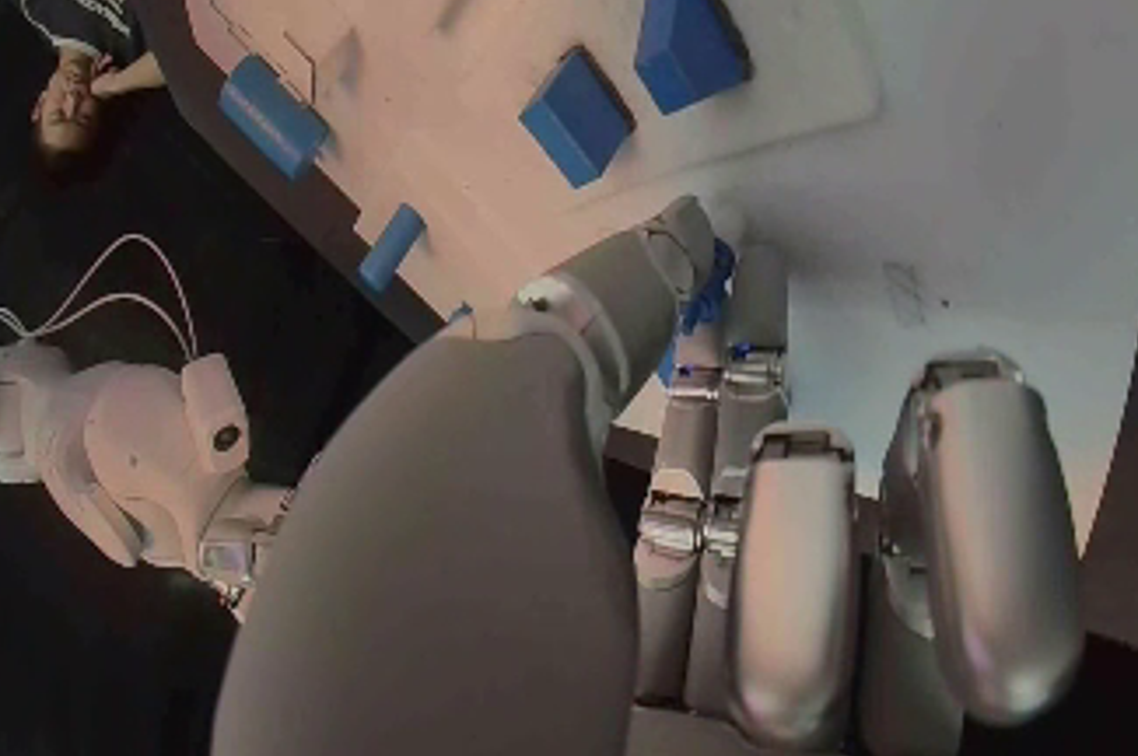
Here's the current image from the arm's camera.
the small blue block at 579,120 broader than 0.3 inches yep
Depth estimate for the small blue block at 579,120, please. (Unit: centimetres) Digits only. 10.1
